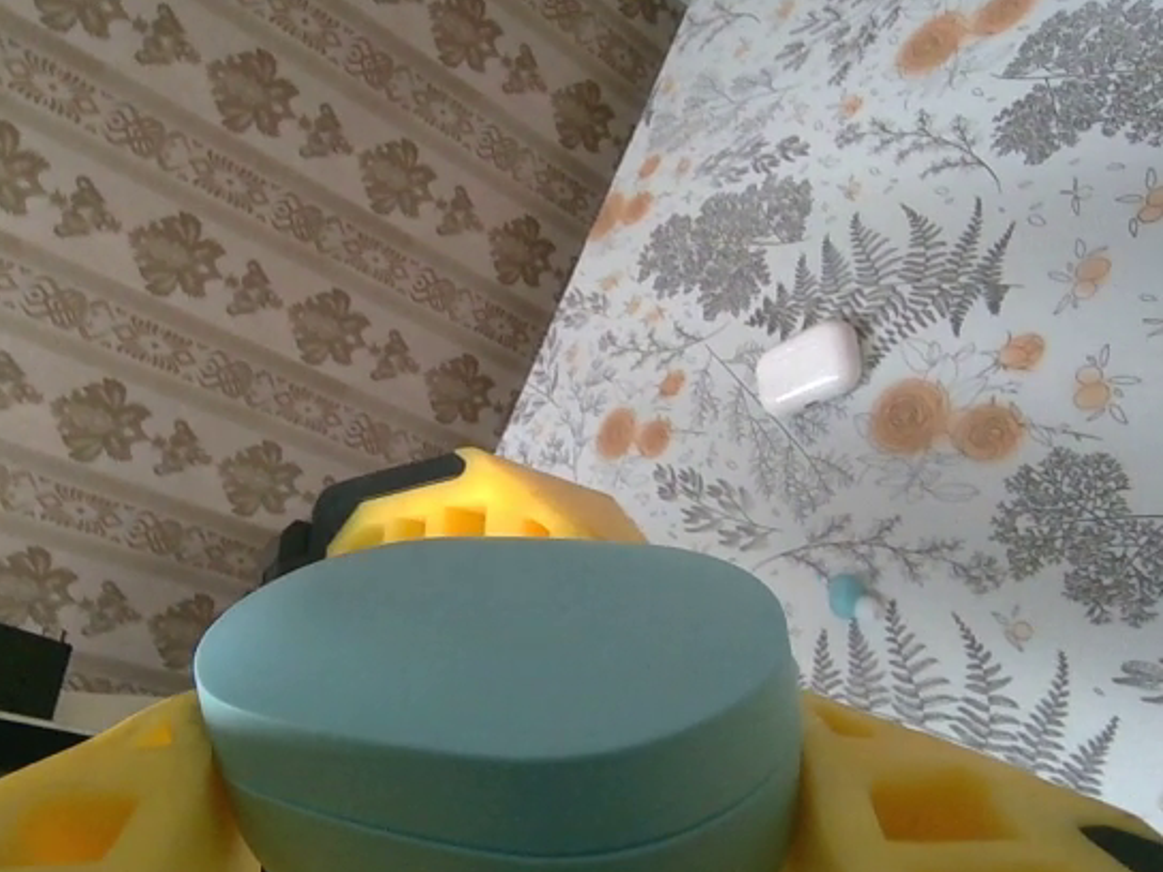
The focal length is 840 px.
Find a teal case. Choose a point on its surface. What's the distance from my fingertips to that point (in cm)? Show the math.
Where the fingertips would meet: pixel (495, 738), depth ≈ 9.3 cm
Teal case: pixel (475, 736), depth ≈ 6.0 cm
Ahead = object depth − fingertip depth = 6.0 − 9.3 = -3.3 cm
Right of the fingertips ≈ -0.2 cm
Down from the fingertips ≈ -1.3 cm
Distance = √(ahead² + right² + down²) = √((-3.3)² + (-0.2)² + (-1.3)²) = 3.6 cm
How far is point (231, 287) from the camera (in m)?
0.673
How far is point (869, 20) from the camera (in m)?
0.539
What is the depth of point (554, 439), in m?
0.655
